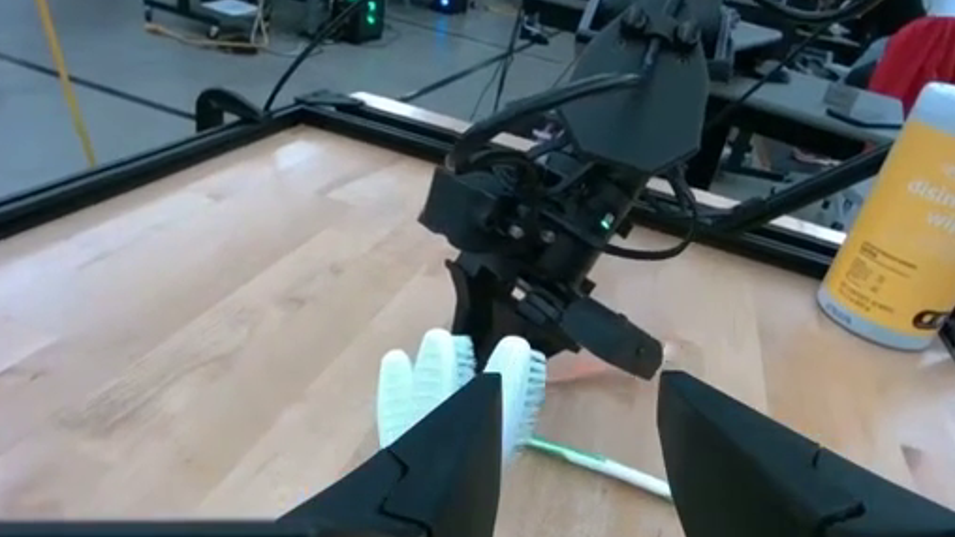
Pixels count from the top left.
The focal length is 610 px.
Operator: Sideways and up-down adjustment to point the claw at the toothbrush at [593, 460]?
Robot: The offset is 30 mm to the right and 155 mm down.
Operator: how far is the toothbrush at [593, 460] in front of gripper along the direction its pointing
Robot: Close to 193 mm.
